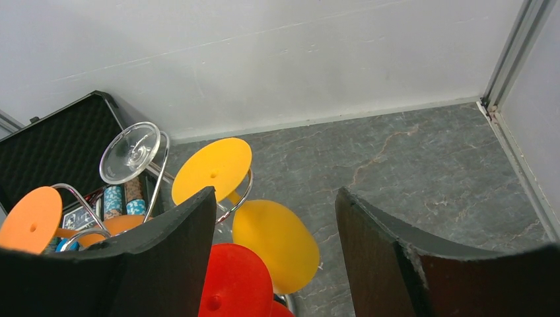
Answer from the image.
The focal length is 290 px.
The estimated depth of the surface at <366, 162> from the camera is 58 centimetres.
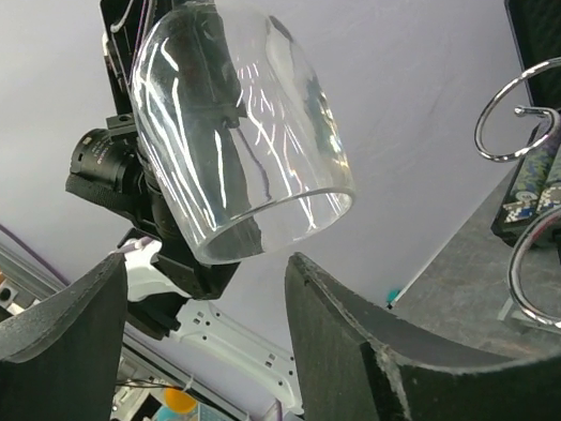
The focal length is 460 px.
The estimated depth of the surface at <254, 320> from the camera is 92 centimetres.
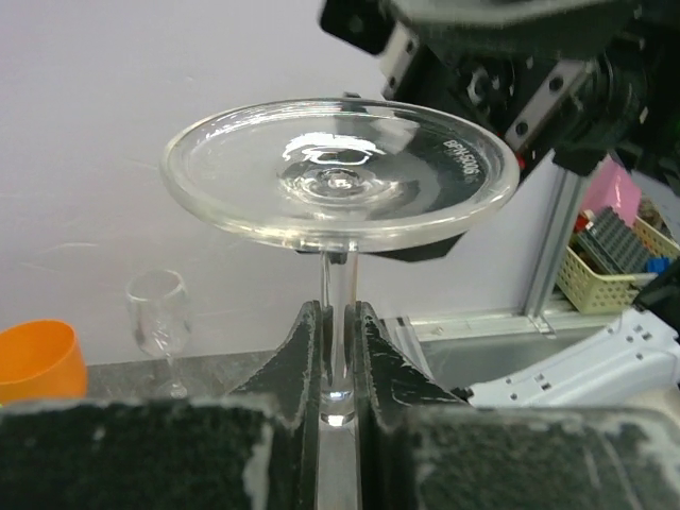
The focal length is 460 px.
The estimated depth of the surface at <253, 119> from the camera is 11 centimetres.
